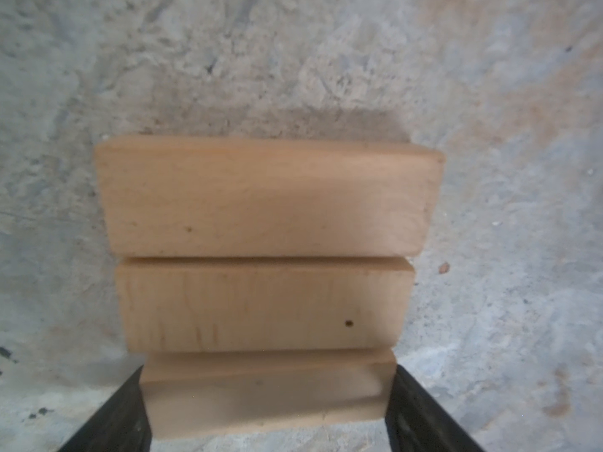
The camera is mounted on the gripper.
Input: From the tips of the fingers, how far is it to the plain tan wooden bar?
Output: 12 mm
